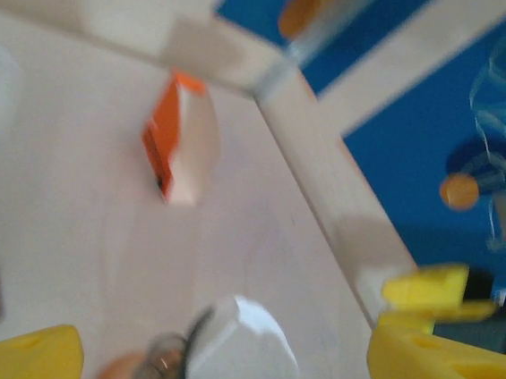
### the orange-and-white carton, width
Tell me briefly.
The real-world width of the orange-and-white carton is close to 122 mm.

### What's the depth to the orange-and-white carton? Tell me briefly.
In this image, the depth of the orange-and-white carton is roughly 464 mm.

